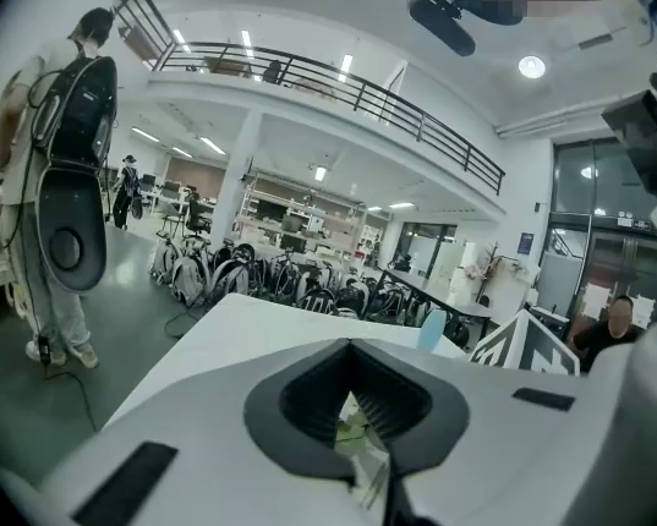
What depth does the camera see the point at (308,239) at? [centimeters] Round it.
277 centimeters
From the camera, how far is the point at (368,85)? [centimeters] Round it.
228 centimeters
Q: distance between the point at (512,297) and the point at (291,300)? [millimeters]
4005 millimeters
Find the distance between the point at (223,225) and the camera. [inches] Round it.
94 inches
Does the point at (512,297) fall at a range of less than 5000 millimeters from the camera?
yep
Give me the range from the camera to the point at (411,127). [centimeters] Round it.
261 centimeters
